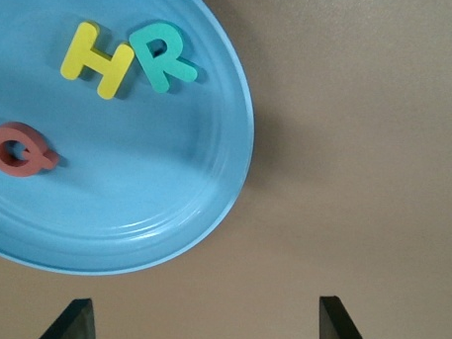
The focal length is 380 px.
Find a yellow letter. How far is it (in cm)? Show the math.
Pixel: (82, 54)
Endpoints: (70, 45), (124, 74)
Size in pixels = √((124 − 70)² + (74 − 45)²) = 61 px
True size ≈ 2.9 cm
Distance = focal length × true size ÷ size in pixels = 380 × 2.9 ÷ 61 = 18.1 cm
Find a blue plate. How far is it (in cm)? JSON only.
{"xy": [149, 173], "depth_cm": 23.3}
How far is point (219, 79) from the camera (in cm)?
20.3
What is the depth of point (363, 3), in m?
0.20
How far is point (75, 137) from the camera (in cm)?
22.2
